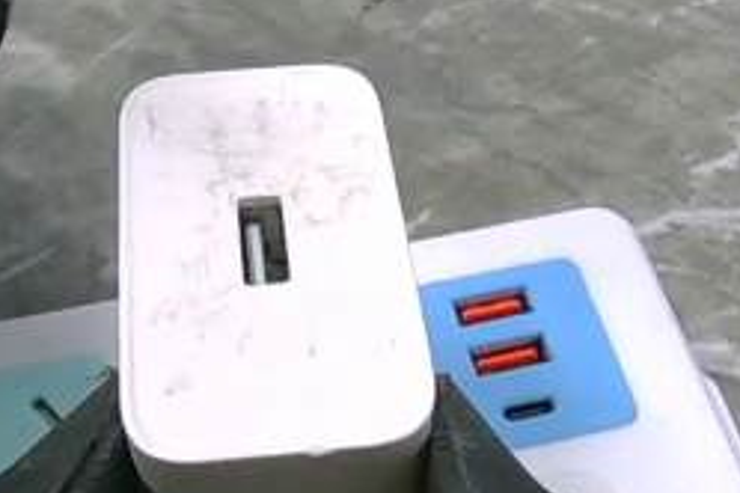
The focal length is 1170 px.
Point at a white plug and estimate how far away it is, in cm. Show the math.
Pixel: (277, 357)
Edge pixels: (121, 376), (429, 352)
Apparent span = sqrt((429 - 121)^2 + (376 - 352)^2) = 309 px
Real span: about 3.1 cm
Distance from the camera = focal length * real span / apparent span = 1170 * 3.1 / 309 = 11.7 cm
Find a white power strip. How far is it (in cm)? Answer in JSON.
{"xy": [661, 476], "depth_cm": 18.3}
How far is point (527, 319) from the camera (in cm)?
20.0
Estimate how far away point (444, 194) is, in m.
0.255
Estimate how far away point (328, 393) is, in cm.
11.6
